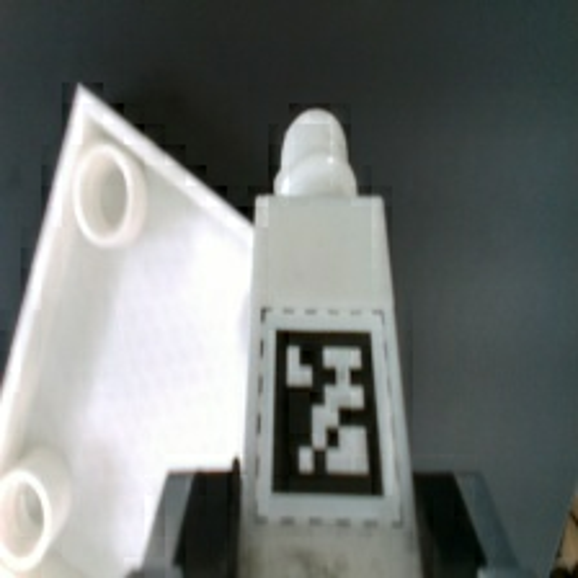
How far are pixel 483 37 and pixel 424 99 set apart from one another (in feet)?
0.149

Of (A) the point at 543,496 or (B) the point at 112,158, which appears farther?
(A) the point at 543,496

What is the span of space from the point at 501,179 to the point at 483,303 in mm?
47

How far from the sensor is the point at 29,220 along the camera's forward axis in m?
0.250

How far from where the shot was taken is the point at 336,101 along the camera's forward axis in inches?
10.27

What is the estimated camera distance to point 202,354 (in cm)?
25.7

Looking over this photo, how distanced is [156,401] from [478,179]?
0.730 ft

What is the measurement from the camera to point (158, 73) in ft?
0.833

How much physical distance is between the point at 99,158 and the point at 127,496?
118 mm

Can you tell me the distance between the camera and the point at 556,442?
0.276 meters

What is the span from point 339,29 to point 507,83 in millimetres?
112

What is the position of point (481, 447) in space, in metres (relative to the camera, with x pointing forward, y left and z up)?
(0.273, -0.125, -0.061)

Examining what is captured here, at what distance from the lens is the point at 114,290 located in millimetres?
253

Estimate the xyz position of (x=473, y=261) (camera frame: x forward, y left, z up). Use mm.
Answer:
(269, -119, 8)

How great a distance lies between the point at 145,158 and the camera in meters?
0.239

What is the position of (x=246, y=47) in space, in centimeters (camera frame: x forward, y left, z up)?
(25.7, 2.9, 8.4)

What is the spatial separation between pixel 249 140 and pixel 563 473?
0.246m

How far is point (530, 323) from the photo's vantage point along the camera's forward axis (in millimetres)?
273

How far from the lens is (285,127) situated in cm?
25.9
